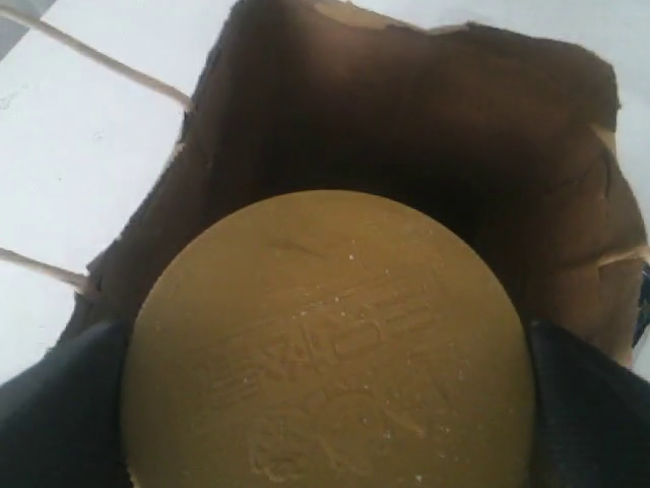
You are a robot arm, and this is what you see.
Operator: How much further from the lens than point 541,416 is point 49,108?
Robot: 38.2cm.
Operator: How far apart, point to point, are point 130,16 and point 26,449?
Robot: 54.6cm.
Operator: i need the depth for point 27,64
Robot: 51.0cm.
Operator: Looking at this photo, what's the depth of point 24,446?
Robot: 7.6cm.
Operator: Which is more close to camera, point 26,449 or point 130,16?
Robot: Point 26,449.
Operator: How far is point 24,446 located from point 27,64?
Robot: 53.7cm.
